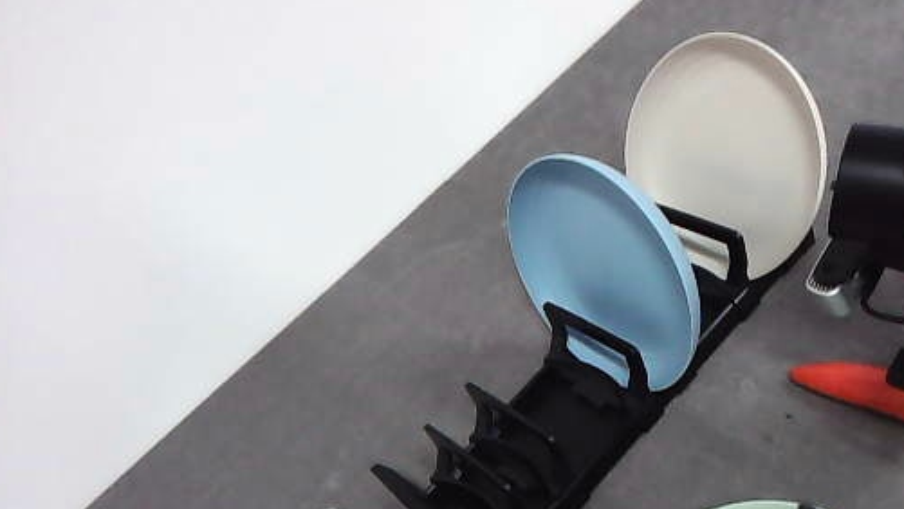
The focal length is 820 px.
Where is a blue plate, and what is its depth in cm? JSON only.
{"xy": [601, 268], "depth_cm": 66.0}
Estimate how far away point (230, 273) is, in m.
0.84
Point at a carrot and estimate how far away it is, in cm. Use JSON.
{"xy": [843, 381], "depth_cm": 60.7}
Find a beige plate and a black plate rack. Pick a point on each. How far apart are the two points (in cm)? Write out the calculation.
Beige plate: pixel (728, 125), depth: about 68.9 cm
Black plate rack: pixel (522, 479), depth: about 64.7 cm
Gap in the image plane: about 33.8 cm
Depth gap = 68.9 - 64.7 = 4.2 cm
Distance = sqrt(gap in the image plane^2 + depth gap^2) = sqrt(33.8^2 + 4.2^2) = 34.1 cm
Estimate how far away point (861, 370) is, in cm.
60.4
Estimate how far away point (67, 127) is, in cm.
68.8
